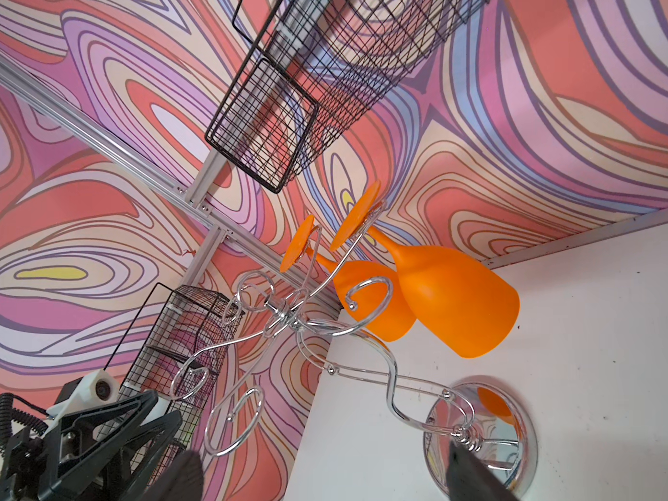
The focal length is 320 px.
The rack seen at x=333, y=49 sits 447mm from the gripper's fingertips.
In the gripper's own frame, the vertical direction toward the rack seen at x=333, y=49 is up.
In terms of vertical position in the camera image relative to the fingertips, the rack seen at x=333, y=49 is further up.
